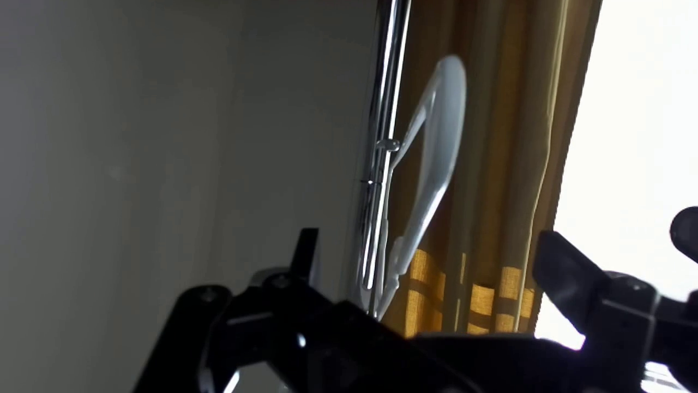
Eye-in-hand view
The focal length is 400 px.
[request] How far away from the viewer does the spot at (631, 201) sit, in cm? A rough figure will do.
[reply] Approximately 102 centimeters.
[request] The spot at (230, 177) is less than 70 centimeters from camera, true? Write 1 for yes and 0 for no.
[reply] 0
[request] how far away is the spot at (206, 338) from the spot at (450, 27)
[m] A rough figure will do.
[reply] Approximately 1.13 meters.
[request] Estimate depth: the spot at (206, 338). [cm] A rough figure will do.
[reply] Approximately 9 centimeters.
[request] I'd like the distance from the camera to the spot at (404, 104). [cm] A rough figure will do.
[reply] Approximately 112 centimeters.
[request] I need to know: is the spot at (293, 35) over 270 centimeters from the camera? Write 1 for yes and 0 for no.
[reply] 0
